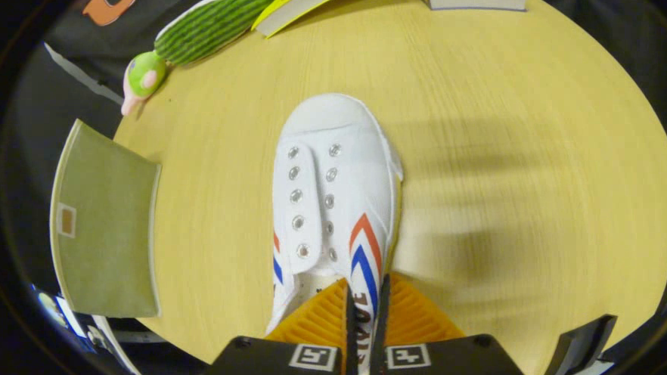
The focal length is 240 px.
Tell me which of the green plush duck near <200, 34> and the wooden table near <517, 132> is more distant from the lens.
=> green plush duck
How much distance separates the camera from pixel <445, 226>? I need it in cm. Number only.
=> 16.3
I'd like to know which is nearer the camera: pixel <427, 62> or pixel <518, 221>.
=> pixel <518, 221>
Depth estimate for pixel <470, 172>, please. I need it in cm. Number only.
=> 16.8
Estimate the distance between the camera and pixel <175, 203>. I need it in cm. Number only.
=> 27.6
